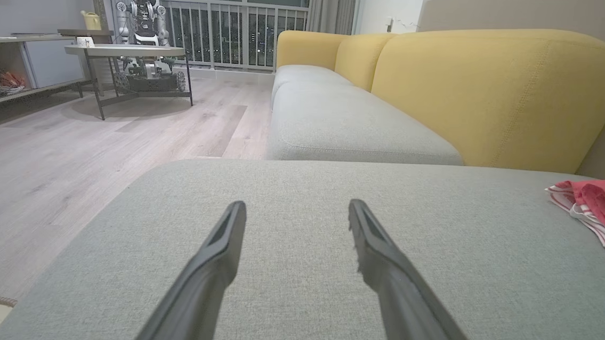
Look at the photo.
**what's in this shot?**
A living room seen from just above a grey sofa seat with a yellow backrest, with two gripper fingers in front and a table and a robot-like machine in the background.

**Estimate depth: pixel [65, 147].**
Looks like 1.30m.

**What's the distance to the yellow backrest near [492, 89] from the camera position?**
Around 0.72m.

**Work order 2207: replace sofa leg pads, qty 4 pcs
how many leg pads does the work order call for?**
It calls for 4 pcs.

**I want to know how far pixel [246, 24] is from the camera.**
3.29m from the camera.

**How far apart are the yellow backrest near [492, 89] and pixel [11, 160] in real space, point to point?**
That's roughly 1.97m.

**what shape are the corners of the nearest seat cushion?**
Rounded

